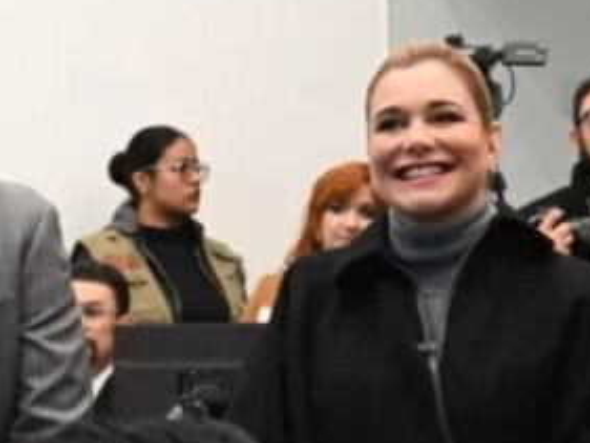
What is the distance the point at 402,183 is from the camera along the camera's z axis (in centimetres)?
258

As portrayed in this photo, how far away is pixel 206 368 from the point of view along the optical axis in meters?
3.12

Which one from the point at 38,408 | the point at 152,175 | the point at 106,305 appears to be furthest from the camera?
the point at 152,175

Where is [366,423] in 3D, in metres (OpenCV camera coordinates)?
(0.09, 0.26, 2.51)

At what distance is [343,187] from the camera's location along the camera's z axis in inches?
162

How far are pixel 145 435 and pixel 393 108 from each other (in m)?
1.24

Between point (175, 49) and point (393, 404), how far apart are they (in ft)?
14.7

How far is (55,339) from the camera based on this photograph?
2.50m

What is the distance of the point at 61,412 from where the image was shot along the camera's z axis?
2.46 m

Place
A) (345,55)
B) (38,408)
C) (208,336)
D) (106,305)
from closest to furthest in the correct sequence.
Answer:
(38,408), (208,336), (106,305), (345,55)

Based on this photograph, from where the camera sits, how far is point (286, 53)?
23.9ft

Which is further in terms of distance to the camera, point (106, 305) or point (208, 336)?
point (106, 305)

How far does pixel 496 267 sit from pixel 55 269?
0.58 meters

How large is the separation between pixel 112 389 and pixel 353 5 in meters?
4.48

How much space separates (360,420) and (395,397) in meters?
0.06

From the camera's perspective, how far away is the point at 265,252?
7151 mm

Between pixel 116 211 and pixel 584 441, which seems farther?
pixel 116 211

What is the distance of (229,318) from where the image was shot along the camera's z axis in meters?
6.13

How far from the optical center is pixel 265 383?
8.48 ft

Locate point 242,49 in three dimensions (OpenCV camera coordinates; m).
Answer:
(-0.19, -0.62, 7.12)

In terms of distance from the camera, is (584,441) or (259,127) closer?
(584,441)

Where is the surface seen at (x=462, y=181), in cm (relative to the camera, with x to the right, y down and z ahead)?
(22, -5, 257)

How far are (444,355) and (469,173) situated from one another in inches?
9.8
